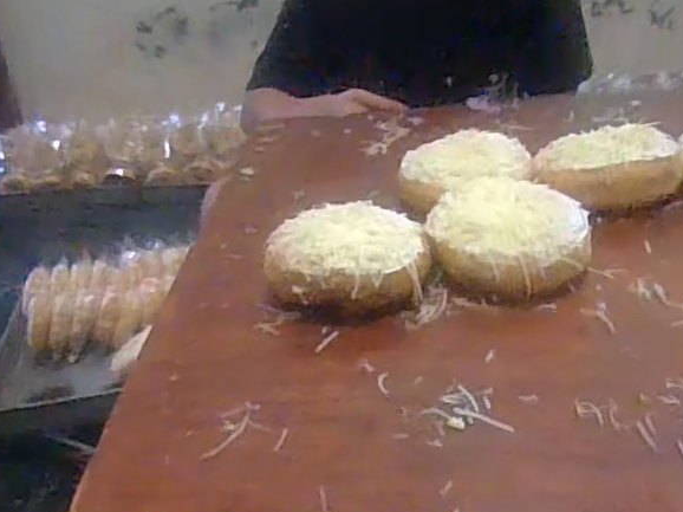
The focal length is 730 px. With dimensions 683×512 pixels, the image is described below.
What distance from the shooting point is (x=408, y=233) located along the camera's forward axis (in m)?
0.45

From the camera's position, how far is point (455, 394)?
0.36 metres

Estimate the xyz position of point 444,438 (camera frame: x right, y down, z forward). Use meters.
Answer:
(0.048, 0.084, 0.337)

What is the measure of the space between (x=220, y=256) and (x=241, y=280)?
41mm

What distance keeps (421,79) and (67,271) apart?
2.385 ft

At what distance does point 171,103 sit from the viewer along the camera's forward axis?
7.351 feet

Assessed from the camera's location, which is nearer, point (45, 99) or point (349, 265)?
point (349, 265)

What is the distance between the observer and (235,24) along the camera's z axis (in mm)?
2189

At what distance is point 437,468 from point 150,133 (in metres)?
1.85

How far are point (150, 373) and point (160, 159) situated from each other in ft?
5.62

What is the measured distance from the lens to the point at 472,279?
16.97 inches

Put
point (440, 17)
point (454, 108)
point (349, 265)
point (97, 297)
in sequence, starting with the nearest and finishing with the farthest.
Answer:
point (349, 265), point (454, 108), point (440, 17), point (97, 297)

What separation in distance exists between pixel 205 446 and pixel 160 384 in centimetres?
5.7

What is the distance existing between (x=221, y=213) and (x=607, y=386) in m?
0.33

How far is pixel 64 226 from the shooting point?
205.1 cm

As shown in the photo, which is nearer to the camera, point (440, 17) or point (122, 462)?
point (122, 462)

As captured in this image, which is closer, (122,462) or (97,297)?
(122,462)

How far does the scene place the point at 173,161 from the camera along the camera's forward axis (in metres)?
2.03

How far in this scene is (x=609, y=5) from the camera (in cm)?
206.0

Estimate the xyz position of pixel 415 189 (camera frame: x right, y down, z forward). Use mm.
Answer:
(54, -48, 536)

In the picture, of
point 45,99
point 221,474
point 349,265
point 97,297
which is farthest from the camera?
point 45,99

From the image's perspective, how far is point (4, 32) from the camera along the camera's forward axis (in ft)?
7.05

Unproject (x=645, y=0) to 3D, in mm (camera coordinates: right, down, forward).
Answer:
(841, -705, 2021)
